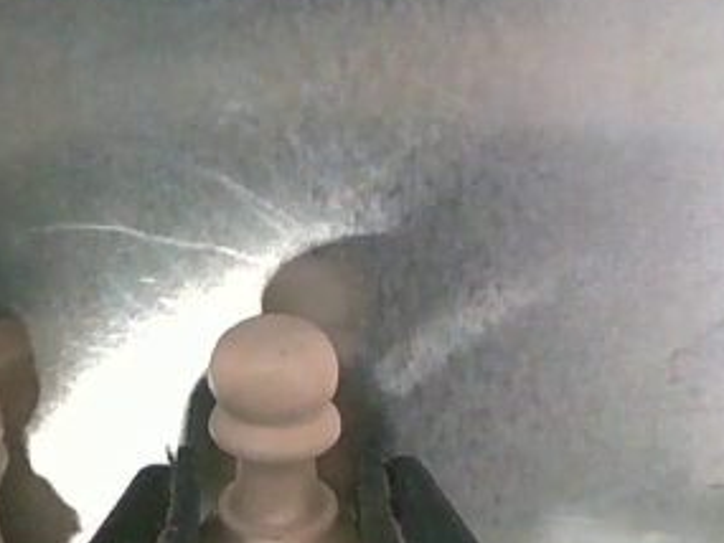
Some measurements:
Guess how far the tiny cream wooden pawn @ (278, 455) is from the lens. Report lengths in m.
approximately 0.086 meters
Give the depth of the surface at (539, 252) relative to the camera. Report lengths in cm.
approximately 9.3 centimeters
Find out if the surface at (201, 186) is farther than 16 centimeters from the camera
no
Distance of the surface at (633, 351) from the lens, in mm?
approximately 97 millimeters
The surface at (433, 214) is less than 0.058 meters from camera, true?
no
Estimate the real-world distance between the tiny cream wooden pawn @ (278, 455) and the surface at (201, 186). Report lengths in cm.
approximately 2.5 centimeters
